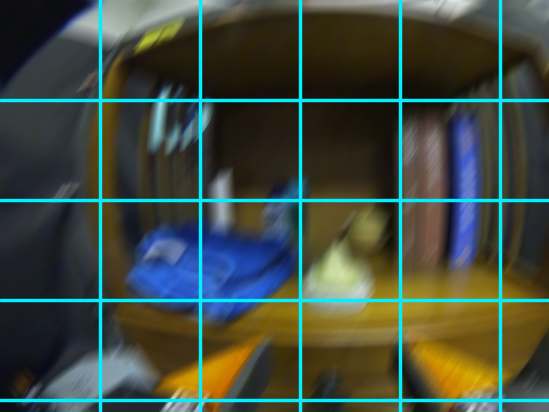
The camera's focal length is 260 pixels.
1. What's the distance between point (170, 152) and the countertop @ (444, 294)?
Approximately 491 mm.
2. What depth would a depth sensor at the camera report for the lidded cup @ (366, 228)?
Approximately 429 mm.
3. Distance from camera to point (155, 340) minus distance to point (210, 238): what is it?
Approximately -112 mm.
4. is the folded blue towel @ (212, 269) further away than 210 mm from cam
Yes.
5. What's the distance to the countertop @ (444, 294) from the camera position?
Approximately 229 mm.
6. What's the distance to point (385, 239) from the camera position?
Approximately 438 mm.
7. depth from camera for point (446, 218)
Approximately 341 mm.
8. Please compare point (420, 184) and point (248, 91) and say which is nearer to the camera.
Point (420, 184).
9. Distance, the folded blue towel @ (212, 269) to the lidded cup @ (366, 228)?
Approximately 282 mm.
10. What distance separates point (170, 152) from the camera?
Approximately 435 mm.
